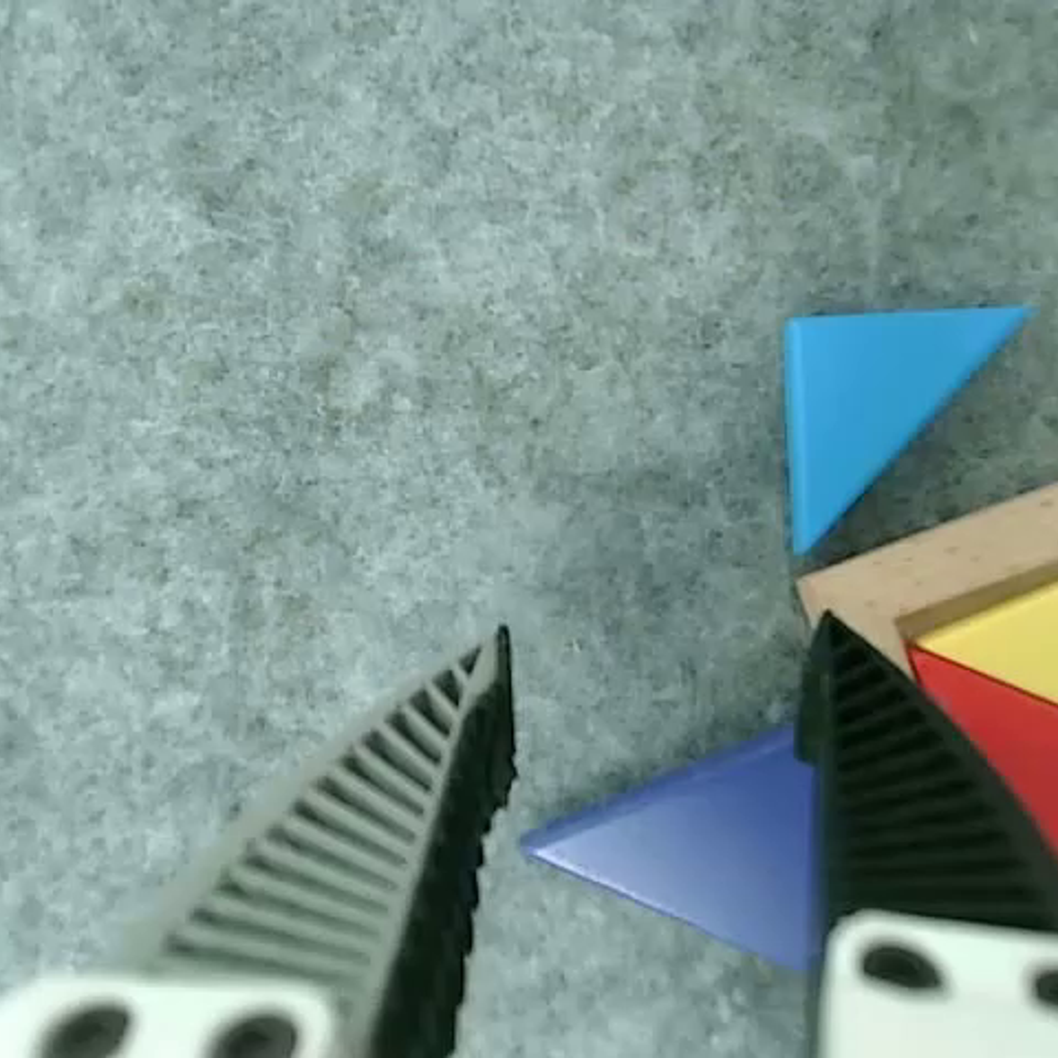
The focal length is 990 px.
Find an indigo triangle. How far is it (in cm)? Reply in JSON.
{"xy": [695, 849], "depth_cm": 14.5}
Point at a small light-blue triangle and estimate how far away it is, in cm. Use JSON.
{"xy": [869, 393], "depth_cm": 14.3}
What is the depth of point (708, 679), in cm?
15.6
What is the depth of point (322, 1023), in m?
0.071
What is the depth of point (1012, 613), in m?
0.137
